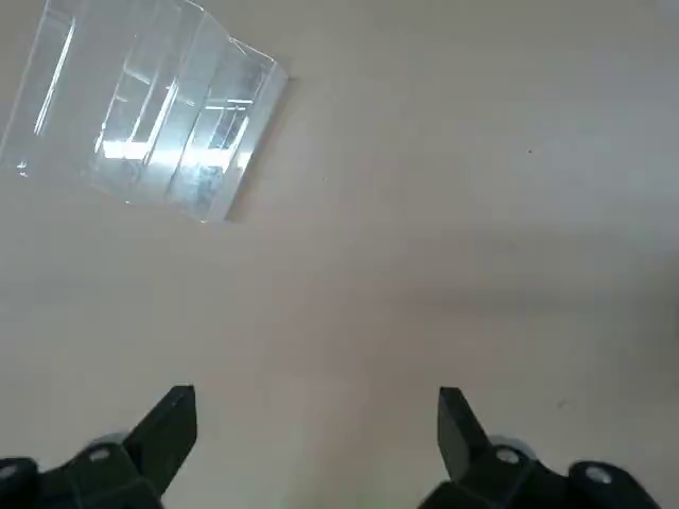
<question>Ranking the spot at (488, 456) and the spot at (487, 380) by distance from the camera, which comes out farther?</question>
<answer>The spot at (487, 380)</answer>
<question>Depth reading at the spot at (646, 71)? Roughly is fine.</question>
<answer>561 mm</answer>
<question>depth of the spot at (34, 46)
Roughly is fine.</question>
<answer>585 mm</answer>
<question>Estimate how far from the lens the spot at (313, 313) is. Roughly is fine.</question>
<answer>645 mm</answer>
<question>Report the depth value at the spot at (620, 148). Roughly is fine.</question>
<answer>579 mm</answer>
